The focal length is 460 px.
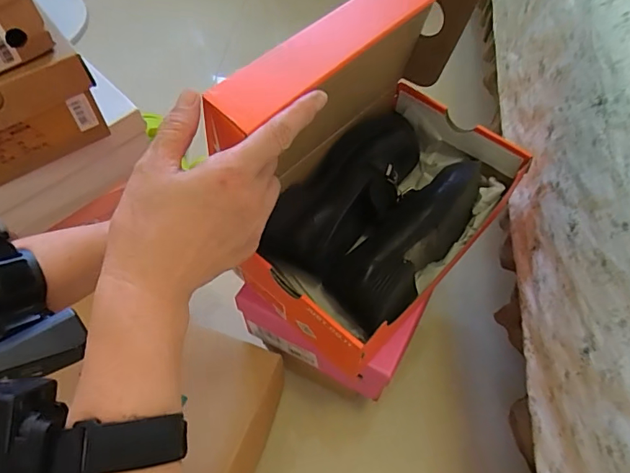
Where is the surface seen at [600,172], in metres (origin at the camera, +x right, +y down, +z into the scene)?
(0.243, -0.055, 0.393)

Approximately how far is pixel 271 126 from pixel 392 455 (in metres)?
0.842

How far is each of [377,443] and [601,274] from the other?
0.711m

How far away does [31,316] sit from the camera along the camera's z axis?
317 mm

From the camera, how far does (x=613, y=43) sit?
1.367ft

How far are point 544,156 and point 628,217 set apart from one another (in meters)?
0.175

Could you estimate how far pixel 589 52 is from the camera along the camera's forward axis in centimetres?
44.5

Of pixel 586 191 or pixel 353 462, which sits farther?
pixel 353 462

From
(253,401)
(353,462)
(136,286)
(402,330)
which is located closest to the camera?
(136,286)

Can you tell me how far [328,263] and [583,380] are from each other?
252mm

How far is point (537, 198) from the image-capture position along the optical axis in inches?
19.90

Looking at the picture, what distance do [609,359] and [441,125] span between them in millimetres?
317

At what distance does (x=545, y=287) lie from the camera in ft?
1.495

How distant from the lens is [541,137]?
1.706 ft

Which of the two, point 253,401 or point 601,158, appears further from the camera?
point 253,401

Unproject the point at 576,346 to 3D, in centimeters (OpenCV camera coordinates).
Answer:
(21.9, 9.2, 38.5)

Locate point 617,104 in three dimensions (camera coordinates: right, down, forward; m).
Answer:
(0.256, -0.111, 0.390)

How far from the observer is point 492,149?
0.525m

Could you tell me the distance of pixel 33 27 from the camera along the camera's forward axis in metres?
0.426

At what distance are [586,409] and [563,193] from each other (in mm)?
200

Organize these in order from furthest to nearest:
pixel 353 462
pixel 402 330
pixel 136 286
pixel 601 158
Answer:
pixel 353 462, pixel 402 330, pixel 601 158, pixel 136 286

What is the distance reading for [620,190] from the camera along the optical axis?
0.363 meters

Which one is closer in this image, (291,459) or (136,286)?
(136,286)
